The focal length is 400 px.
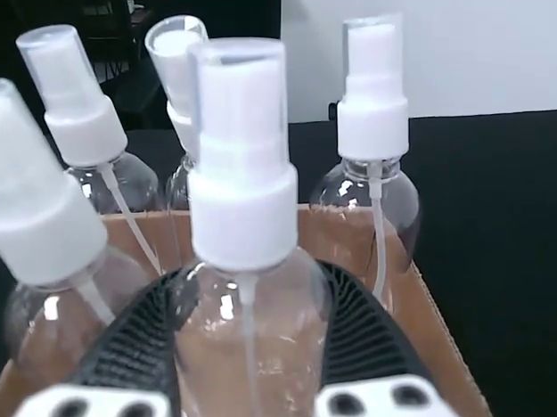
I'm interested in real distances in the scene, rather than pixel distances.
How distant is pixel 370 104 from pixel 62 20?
2.430ft

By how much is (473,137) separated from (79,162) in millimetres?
306

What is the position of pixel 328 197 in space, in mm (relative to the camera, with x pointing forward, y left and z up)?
(154, -19, 4)

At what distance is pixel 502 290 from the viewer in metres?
0.22

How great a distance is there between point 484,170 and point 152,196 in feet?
0.82

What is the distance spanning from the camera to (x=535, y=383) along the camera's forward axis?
7.31 inches

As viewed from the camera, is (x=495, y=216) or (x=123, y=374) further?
(x=495, y=216)

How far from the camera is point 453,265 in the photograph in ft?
0.78

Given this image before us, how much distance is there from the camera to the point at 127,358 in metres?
0.09

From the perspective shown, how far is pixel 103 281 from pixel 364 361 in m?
0.07

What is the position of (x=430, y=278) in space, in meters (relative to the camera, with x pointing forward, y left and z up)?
(0.232, -0.086, -0.040)

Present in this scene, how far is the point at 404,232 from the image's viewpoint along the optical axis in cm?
15.2

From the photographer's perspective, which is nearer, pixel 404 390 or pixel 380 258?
pixel 404 390

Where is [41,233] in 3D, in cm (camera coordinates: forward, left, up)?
(8.7, 5.1, -0.5)

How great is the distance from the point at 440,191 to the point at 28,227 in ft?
0.87

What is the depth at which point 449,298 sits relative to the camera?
221 mm

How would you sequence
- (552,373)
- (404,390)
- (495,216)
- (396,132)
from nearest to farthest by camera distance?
(404,390)
(396,132)
(552,373)
(495,216)

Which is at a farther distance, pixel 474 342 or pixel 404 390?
pixel 474 342

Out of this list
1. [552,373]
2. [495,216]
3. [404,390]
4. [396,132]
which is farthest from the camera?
[495,216]

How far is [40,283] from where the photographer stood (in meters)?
0.09

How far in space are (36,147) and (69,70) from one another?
0.168ft

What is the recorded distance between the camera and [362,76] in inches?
5.08

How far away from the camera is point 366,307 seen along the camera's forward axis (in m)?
0.10
